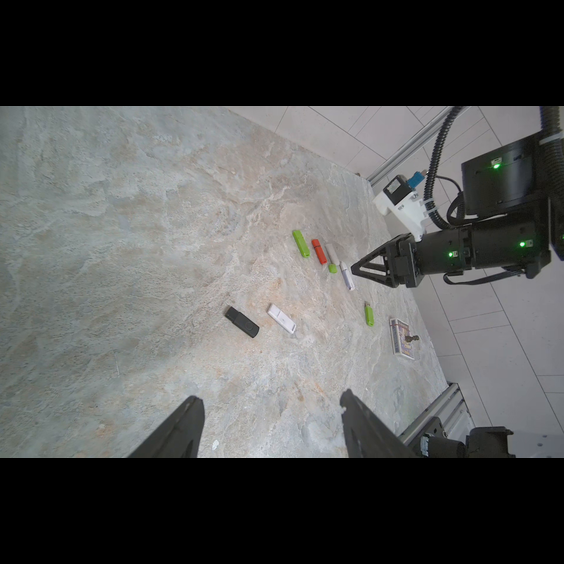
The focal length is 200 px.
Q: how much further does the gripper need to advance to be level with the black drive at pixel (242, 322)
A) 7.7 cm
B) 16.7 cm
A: B) 16.7 cm
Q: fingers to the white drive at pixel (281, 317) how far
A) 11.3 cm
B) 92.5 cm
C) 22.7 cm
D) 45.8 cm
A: C) 22.7 cm
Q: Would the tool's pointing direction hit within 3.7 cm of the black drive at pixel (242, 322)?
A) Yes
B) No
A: B) No
